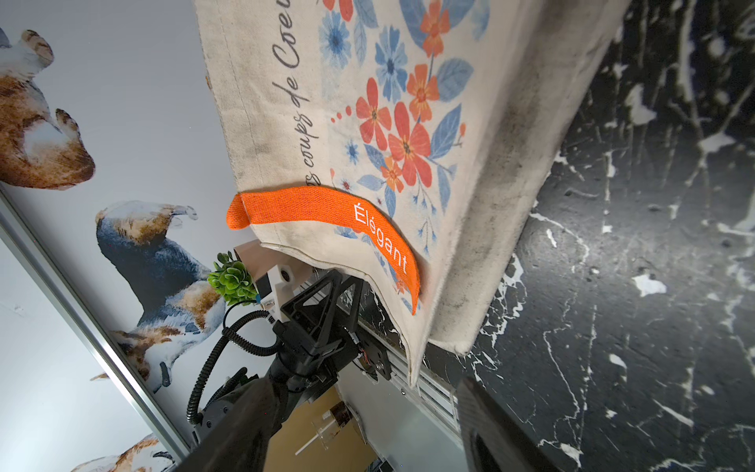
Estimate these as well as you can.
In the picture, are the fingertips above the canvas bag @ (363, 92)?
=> No.
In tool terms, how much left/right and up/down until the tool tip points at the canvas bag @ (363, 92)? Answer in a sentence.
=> It needs 0.4 cm left and 9.1 cm up.
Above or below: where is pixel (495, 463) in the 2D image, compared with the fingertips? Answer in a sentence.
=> In the 2D image, pixel (495, 463) is below the fingertips.
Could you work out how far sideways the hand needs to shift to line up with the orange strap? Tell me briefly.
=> Roughly 8.1 cm left.
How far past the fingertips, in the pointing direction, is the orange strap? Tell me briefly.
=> Approximately 22.1 cm.
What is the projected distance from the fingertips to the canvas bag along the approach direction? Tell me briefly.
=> 15.2 cm from the fingertips.
